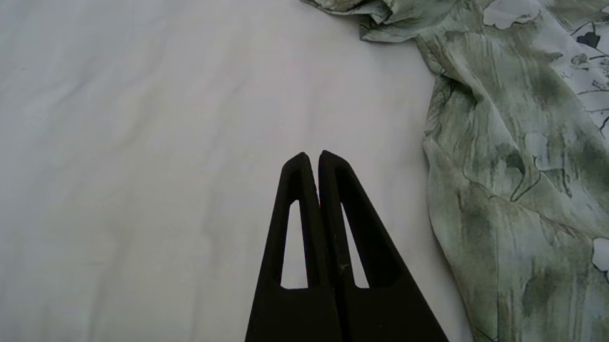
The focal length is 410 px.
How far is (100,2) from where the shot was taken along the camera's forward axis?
1.226 ft

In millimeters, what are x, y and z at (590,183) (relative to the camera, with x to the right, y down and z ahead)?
(190, 9, 280)

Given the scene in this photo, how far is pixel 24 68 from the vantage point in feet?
1.10

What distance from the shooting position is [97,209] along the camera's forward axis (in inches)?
10.96

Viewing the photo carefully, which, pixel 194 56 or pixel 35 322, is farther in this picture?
pixel 194 56

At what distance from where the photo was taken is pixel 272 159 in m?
0.30

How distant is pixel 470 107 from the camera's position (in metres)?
0.30

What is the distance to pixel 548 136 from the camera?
28.5 cm

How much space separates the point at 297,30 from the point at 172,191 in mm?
181

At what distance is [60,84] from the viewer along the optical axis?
0.33 metres

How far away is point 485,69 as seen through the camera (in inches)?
12.55

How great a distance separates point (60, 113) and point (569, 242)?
0.37 meters

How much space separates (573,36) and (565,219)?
0.16m

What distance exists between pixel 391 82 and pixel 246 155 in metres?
0.13

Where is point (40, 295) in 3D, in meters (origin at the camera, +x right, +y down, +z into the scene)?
(-0.172, 0.081, 0.250)

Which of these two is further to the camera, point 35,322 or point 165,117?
point 165,117

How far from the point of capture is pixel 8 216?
0.27 m

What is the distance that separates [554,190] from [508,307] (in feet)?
0.29

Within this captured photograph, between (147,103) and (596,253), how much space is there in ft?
1.06

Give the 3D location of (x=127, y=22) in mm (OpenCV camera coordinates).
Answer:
(-161, -135, 363)

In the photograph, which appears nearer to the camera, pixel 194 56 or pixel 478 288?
pixel 478 288
